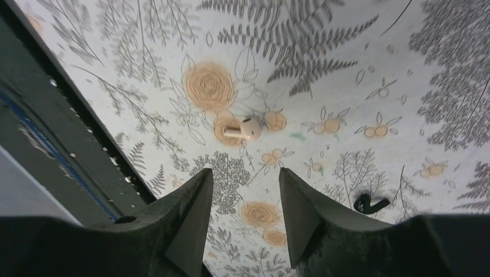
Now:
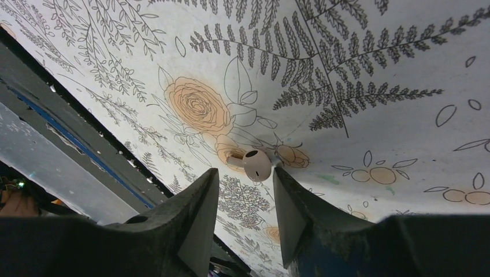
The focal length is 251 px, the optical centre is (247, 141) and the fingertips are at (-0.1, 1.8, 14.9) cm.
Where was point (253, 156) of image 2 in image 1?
[247, 122]
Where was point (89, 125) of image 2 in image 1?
[80, 120]
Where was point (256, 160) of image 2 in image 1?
[249, 129]
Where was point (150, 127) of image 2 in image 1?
[155, 112]
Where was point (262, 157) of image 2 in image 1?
[253, 125]
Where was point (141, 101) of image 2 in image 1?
[156, 87]
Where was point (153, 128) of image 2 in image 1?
[158, 113]
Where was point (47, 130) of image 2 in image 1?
[16, 131]
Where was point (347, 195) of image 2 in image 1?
[310, 148]
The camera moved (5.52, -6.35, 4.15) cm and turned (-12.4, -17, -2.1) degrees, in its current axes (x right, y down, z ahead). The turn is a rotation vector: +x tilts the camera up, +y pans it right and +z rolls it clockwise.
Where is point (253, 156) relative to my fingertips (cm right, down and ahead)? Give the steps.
Same point in image 1: (247, 122)
Lens distortion: small
With the camera's turn undone = (247, 122) rotated by (12.4, 17, 2.1) degrees = (328, 64)
Disparity in y = 64 - 156 = -92 px
Pixels from centre = 64 - 141 = -77 px
Depth = (focal length * move down - pixels from centre * move ahead) / disparity = (251 * (-6.35) - (-77) * 4.15) / (-92) = (-1593.85 - (-319.55)) / (-92) = -1274.3 / (-92) = 13.9 cm
Right of the camera = (x - centre x) * depth / focal length = (253 - 247) * 13.9 / 251 = 0.3 cm
Down from the camera = (y - centre y) * depth / focal length = (156 - 141) * 13.9 / 251 = 0.8 cm
Offset = (right, down, depth) - fingertips = (0.3, 0.8, 13.9) - (-0.1, 1.8, 14.9) = (0.4, -1.0, -1.0) cm
Would the fingertips close on that exact spot? maybe
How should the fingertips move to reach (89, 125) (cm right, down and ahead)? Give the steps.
Same point in image 1: (80, 120)
Lens distortion: small
With the camera's turn undone = (80, 120) rotated by (12.4, 17, 2.1) degrees = (169, 65)
Disparity in x = 169 - 89 = 80 px
Pixels from centre = 169 - 247 = -78 px
Depth = (focal length * move right - pixels from centre * move ahead) / disparity = (251 * 5.52 - (-78) * 4.15) / 80 = (1385.52 - (-323.7)) / 80 = 1709.22 / 80 = 21.4 cm
Right of the camera = (x - centre x) * depth / focal length = (89 - 247) * 21.4 / 251 = -13.5 cm
Down from the camera = (y - centre y) * depth / focal length = (125 - 141) * 21.4 / 251 = -1.4 cm
Offset = (right, down, depth) - fingertips = (-13.5, -1.4, 21.4) - (-0.1, 1.8, 14.9) = (-13.4, -3.2, 6.5) cm
Would the fingertips close on that exact spot? no
